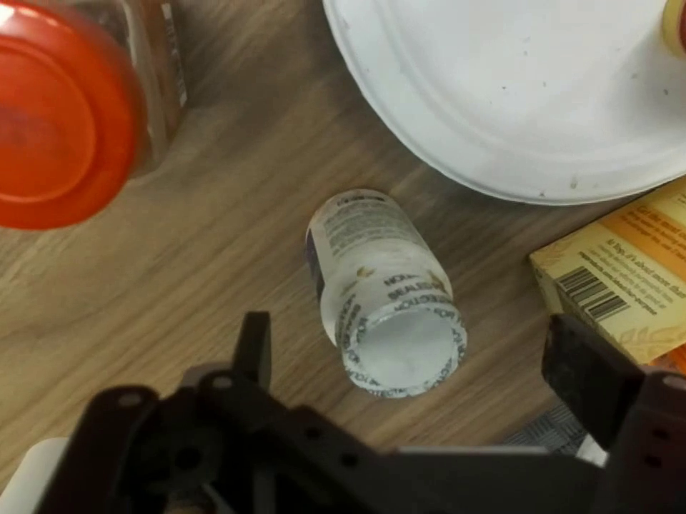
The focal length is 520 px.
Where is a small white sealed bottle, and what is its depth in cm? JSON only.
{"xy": [383, 264], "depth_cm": 16.7}
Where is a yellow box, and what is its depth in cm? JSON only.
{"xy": [665, 250], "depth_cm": 20.8}
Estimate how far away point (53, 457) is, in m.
0.26
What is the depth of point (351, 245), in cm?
18.0
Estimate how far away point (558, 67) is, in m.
0.21
